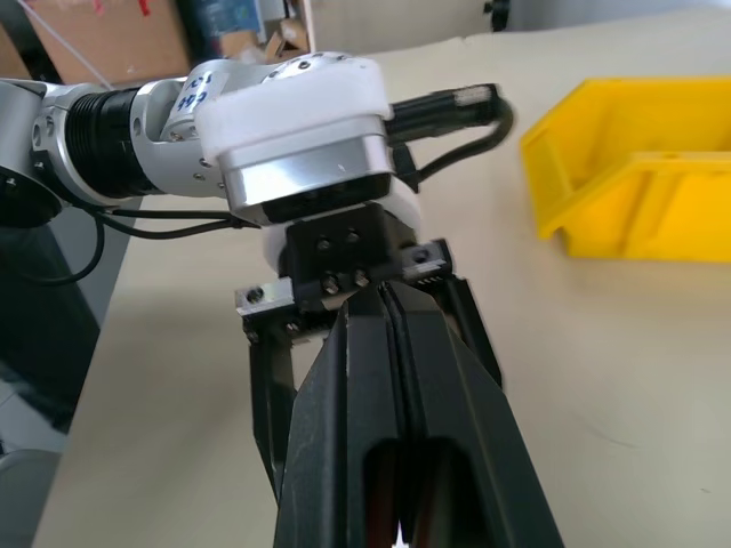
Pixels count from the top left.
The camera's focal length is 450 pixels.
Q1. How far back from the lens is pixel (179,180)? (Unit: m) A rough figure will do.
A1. 0.22 meters

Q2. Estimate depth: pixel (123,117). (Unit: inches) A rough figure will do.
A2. 9 inches

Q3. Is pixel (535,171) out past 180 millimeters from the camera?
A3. yes

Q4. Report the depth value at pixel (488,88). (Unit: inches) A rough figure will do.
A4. 5 inches

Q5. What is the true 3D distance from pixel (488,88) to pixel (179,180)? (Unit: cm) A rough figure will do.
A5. 16 centimeters

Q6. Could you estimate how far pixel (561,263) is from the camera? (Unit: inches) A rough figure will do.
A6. 12 inches

